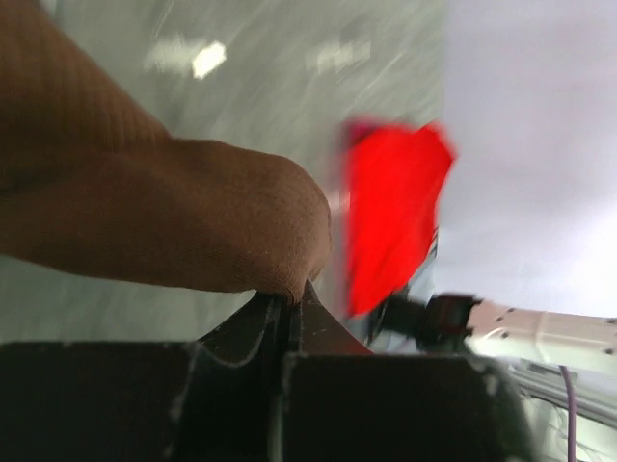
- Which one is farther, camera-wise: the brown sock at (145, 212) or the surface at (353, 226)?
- The surface at (353, 226)
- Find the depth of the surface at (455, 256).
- About 0.816 m
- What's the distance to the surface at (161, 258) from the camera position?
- About 0.132 m
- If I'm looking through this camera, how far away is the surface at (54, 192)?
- About 0.150 m
